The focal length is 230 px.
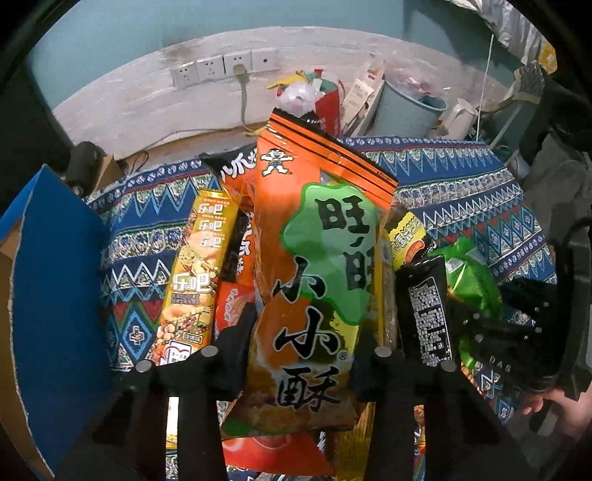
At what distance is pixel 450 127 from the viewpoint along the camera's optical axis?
0.69 meters

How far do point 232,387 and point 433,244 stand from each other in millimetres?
195

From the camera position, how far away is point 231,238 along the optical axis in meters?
0.17

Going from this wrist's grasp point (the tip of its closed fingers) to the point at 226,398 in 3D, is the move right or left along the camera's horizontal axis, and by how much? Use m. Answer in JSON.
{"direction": "left", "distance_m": 0.023}

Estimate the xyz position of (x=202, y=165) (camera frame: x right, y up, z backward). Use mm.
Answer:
(-92, 85, -205)

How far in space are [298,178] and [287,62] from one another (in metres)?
0.70

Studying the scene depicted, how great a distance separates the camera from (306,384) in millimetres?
75

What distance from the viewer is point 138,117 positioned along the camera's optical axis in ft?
1.75

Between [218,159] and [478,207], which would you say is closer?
[218,159]

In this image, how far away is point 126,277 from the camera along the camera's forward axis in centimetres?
15.9

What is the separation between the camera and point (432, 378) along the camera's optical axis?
6.0 centimetres

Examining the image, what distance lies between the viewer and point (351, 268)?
0.09 metres

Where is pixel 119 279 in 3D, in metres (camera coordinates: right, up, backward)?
(-0.154, -0.026, -0.156)

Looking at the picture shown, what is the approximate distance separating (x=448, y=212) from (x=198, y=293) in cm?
27.2

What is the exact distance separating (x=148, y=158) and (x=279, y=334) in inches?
35.35

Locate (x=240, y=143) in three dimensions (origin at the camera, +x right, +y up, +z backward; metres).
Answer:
(-0.187, 0.372, -0.715)

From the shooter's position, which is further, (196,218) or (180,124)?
(180,124)

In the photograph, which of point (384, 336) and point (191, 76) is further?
point (191, 76)

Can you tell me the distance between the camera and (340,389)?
7.6 centimetres

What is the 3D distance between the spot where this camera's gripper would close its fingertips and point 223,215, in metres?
0.09

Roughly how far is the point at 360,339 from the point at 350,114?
0.75 metres

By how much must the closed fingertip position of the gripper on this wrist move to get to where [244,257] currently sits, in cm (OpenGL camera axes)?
(-3.4, 3.0, -2.6)

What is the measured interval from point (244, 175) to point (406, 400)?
142 mm

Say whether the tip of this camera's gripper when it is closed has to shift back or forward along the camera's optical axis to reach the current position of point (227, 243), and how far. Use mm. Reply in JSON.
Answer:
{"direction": "forward", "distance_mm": 30}

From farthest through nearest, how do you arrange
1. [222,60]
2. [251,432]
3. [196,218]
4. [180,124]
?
[180,124]
[222,60]
[196,218]
[251,432]

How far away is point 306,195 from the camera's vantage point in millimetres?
93

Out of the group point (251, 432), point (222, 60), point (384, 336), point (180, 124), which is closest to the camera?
point (251, 432)
